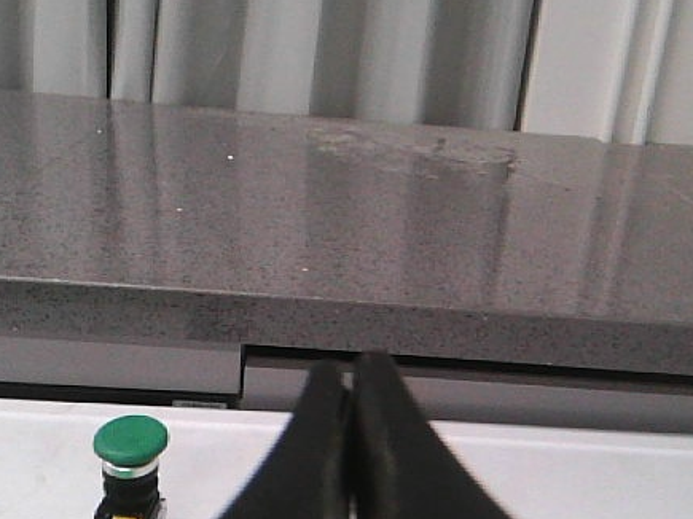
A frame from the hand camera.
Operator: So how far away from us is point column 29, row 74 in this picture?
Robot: 1117 mm.
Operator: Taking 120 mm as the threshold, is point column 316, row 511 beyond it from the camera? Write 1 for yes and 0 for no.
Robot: 0
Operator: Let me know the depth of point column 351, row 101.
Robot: 1178 mm.
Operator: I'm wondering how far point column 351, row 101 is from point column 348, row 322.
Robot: 683 mm.
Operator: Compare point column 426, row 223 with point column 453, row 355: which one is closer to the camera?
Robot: Point column 453, row 355.
